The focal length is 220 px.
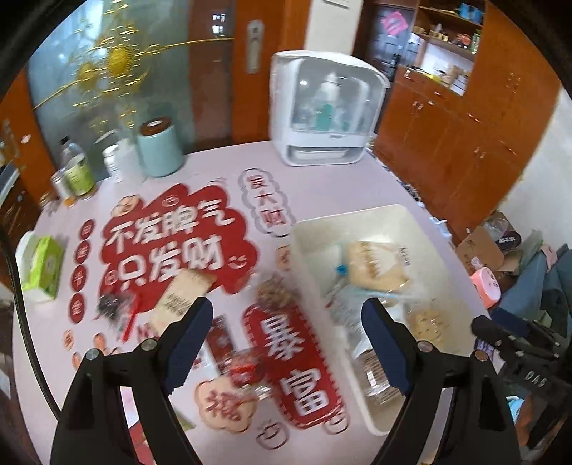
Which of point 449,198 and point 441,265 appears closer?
point 441,265

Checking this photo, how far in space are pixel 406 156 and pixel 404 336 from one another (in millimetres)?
2177

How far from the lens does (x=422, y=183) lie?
1673 millimetres

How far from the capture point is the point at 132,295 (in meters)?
0.308

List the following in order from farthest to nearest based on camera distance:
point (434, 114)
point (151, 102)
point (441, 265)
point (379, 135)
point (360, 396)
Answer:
point (379, 135), point (434, 114), point (151, 102), point (441, 265), point (360, 396)

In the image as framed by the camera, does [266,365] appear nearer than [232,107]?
Yes

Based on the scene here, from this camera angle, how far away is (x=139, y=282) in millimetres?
326

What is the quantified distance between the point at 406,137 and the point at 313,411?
2160mm

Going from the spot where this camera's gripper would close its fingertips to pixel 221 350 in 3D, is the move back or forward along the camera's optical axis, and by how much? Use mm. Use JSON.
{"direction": "forward", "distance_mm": 146}

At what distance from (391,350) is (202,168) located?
56.9 centimetres

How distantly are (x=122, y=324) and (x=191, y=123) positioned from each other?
22.02 inches

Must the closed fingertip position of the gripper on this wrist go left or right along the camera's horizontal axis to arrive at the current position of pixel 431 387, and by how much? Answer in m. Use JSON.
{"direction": "right", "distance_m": 0.049}

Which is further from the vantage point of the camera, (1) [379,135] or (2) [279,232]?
(1) [379,135]

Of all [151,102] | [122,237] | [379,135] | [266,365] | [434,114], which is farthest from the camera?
[379,135]

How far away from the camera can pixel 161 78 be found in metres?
0.386

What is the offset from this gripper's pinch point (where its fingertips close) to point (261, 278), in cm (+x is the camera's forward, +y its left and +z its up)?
(23.3, 3.8, -2.5)

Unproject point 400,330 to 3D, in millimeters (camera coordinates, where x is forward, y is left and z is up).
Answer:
(81, -51, -39)

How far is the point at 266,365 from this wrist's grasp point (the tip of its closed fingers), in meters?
0.208

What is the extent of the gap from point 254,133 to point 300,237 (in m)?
0.444

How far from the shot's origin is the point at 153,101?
0.426m

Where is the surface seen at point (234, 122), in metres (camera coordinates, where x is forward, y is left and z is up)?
(0.572, 0.149, 0.355)

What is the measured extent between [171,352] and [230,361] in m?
0.220

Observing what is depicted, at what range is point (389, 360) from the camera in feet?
0.248

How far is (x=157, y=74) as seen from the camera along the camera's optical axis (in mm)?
368

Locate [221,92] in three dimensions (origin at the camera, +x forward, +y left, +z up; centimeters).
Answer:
(49.2, 17.7, 41.7)

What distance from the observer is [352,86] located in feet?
1.365

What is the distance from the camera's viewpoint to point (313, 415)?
0.785 feet
